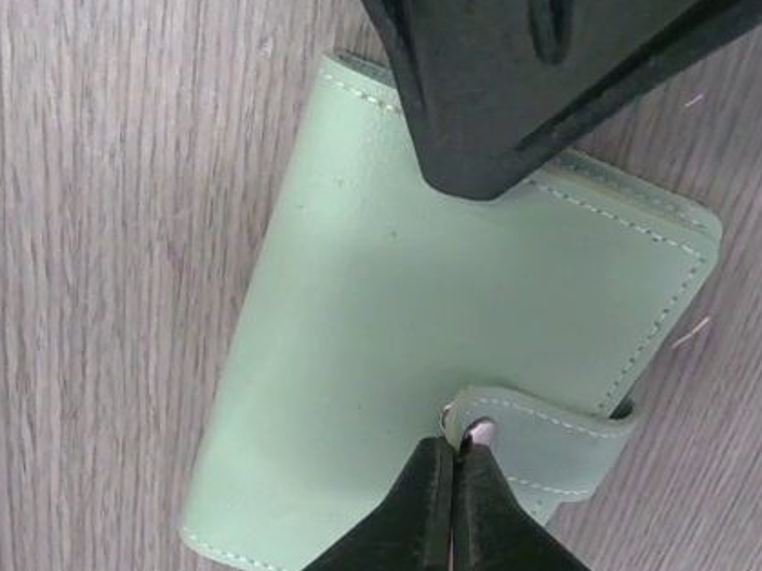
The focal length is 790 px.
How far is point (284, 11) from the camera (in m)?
0.132
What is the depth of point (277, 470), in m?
0.156
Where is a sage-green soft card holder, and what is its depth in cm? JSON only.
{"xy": [450, 310], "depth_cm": 13.9}
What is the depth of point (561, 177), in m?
0.129
